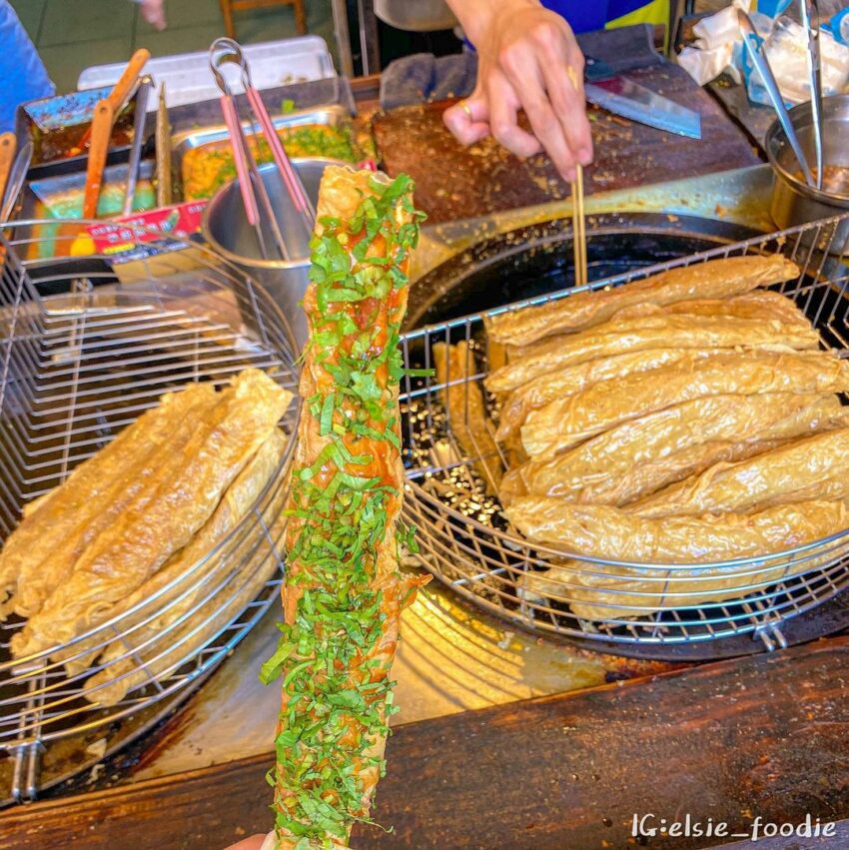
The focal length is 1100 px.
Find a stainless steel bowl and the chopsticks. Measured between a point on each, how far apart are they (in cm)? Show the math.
Stainless steel bowl: pixel (247, 244), depth ~ 92.0 cm
Chopsticks: pixel (578, 211), depth ~ 84.0 cm
Offset across the image ~ 26.7 cm
Depth offset = 92.0 - 84.0 = 8.0 cm
Distance = sqrt(offset across the image**2 + depth offset**2) = sqrt(26.7**2 + 8.0**2) = 27.9 cm
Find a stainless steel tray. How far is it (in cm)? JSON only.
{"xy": [249, 129], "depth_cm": 111.5}
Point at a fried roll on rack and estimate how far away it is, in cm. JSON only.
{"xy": [649, 339], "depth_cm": 75.8}
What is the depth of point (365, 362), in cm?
56.4
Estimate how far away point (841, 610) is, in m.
0.71
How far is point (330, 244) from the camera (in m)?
0.55
